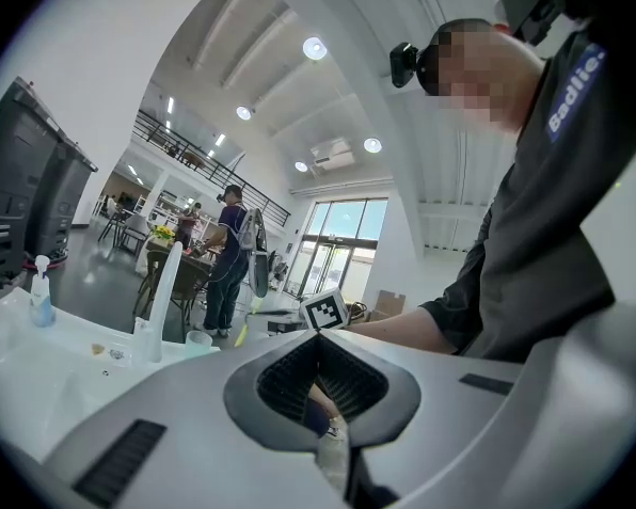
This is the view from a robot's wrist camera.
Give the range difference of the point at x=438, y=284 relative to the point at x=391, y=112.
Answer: 2.27 m.
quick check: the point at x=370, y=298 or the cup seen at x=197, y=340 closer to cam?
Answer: The cup seen at x=197, y=340.
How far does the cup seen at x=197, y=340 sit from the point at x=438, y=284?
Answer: 4.37 m.
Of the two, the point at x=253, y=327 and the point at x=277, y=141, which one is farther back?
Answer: The point at x=277, y=141.
